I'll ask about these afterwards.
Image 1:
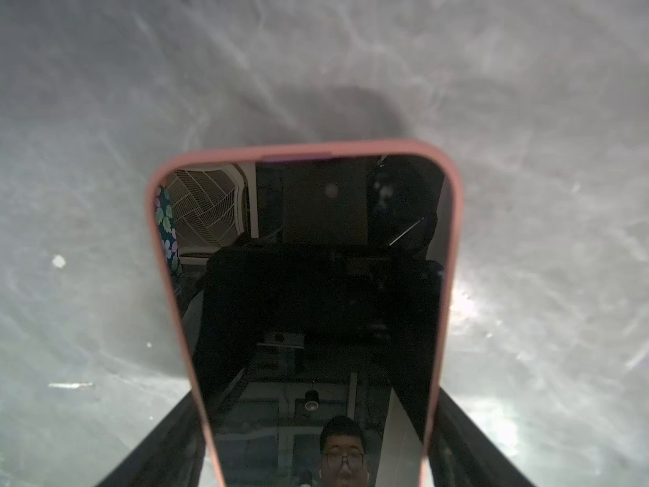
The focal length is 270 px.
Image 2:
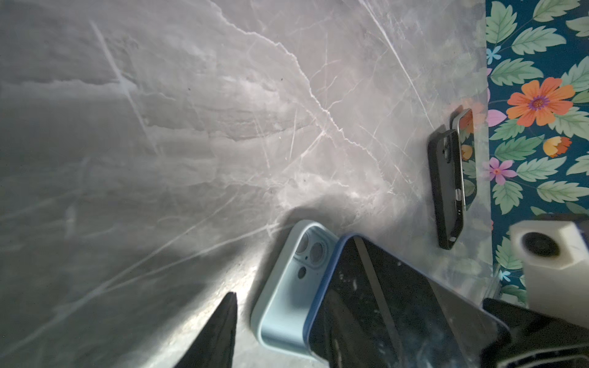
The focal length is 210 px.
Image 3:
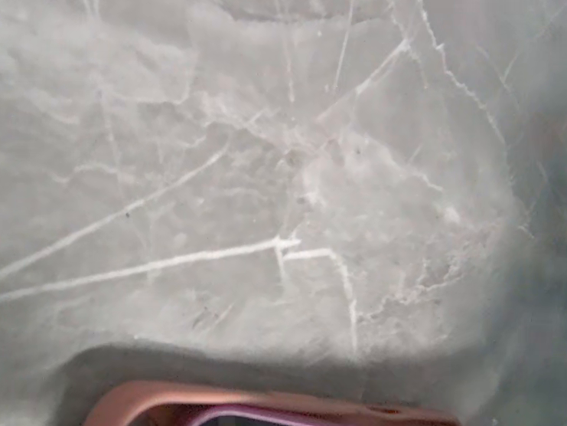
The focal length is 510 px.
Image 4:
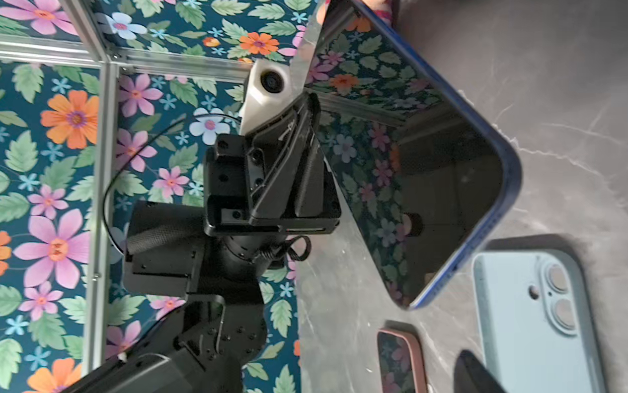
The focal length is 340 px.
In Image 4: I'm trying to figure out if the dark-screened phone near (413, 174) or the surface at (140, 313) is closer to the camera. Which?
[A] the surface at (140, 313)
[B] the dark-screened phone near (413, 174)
[B] the dark-screened phone near (413, 174)
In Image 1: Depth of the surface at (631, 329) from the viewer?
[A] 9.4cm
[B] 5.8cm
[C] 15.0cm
[A] 9.4cm
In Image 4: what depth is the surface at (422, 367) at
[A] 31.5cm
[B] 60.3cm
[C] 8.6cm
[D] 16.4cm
[A] 31.5cm
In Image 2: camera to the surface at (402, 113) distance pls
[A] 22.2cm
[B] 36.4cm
[A] 22.2cm
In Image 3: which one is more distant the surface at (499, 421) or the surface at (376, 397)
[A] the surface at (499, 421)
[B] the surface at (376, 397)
[A] the surface at (499, 421)
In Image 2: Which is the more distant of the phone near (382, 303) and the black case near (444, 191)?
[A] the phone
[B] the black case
[B] the black case
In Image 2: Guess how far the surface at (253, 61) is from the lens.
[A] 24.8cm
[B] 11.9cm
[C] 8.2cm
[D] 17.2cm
[B] 11.9cm
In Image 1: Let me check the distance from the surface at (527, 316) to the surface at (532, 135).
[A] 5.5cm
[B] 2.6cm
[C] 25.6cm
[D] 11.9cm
[A] 5.5cm
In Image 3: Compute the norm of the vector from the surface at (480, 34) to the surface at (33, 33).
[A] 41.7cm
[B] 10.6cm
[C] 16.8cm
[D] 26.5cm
[C] 16.8cm
